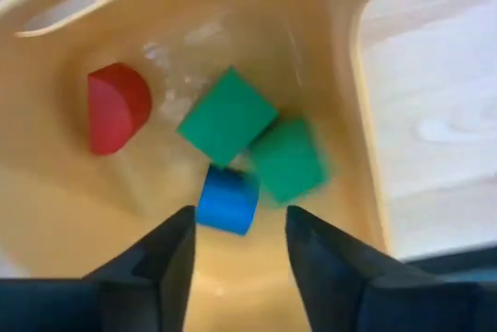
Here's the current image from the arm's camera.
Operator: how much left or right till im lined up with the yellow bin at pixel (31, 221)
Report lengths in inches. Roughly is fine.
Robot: 3 left
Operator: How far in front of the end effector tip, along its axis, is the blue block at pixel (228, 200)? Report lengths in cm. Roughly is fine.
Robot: 4
